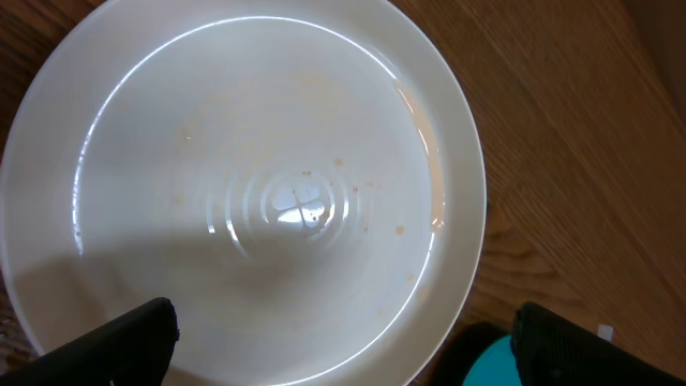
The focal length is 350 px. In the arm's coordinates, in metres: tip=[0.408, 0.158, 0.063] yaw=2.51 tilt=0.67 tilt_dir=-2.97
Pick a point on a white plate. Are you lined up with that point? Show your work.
White plate: pixel (243, 164)
Spot straight below the gripper: (268, 270)
Gap right in the picture ≈ -0.011 m
Gap up in the picture ≈ 0.046 m
Picture right, in the arm's axes = (cos(yaw), sin(yaw)) = (cos(2.51), sin(2.51)) = (-0.807, 0.590)
Picture up, in the arm's axes = (-sin(yaw), cos(yaw)) = (-0.590, -0.807)
Move = gap right × picture right + gap up × picture up = -0.011 × (-0.807, 0.590) + 0.046 × (-0.590, -0.807) = (-0.018, -0.044) m
Goal = tip + move = (0.408, 0.158) + (-0.018, -0.044) = (0.390, 0.114) m
Distance to move = √((-0.018)² + (-0.044)²) = 0.048 m
Lined up (within 0.02 m)? 0.048 ≥ 0.02, so no
